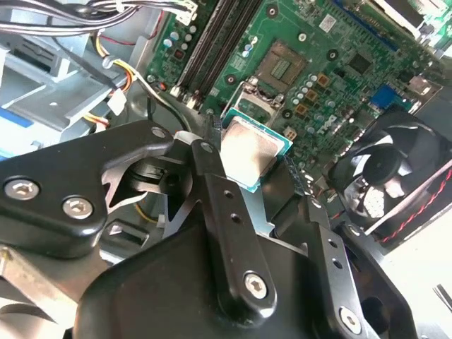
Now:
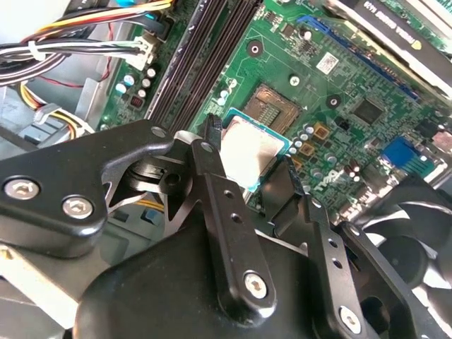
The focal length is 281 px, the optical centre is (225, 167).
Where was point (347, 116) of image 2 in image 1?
[343, 67]
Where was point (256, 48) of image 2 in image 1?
[272, 10]
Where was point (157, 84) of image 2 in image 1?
[196, 39]
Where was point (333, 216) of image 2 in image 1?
[333, 157]
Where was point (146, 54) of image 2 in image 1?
[192, 12]
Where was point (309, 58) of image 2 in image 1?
[313, 19]
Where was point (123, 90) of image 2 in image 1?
[169, 44]
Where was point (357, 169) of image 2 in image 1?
[351, 112]
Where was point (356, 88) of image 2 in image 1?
[350, 44]
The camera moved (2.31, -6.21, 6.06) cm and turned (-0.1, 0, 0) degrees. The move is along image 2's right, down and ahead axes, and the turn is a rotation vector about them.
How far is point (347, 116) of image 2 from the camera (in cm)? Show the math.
In image 1: (343, 67)
Lens distortion: small
Corrected for the turn = (343, 67) rotated by (0.1, 0, 0) degrees = (343, 66)
Parallax in y = 66 − 116 = -50 px
Pixels from centre = 66 − 167 = -101 px
Depth = (focal length × move down − pixels from centre × move ahead) ÷ parallax = (281 × (-6.21) − (-101) × 6.06) ÷ (-50) = (-1745.01 − (-612.06)) ÷ (-50) = -1132.95 ÷ (-50) = 22.7 cm
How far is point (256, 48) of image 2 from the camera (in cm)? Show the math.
In image 1: (272, 10)
Lens distortion: small
Corrected for the turn = (272, 10) rotated by (0.1, 0, 0) degrees = (272, 9)
Parallax in y = 9 − 48 = -39 px
Pixels from centre = 9 − 167 = -158 px
Depth = (focal length × move down − pixels from centre × move ahead) ÷ parallax = (281 × (-6.21) − (-158) × 6.06) ÷ (-39) = (-1745.01 − (-957.48)) ÷ (-39) = -787.53 ÷ (-39) = 20.2 cm
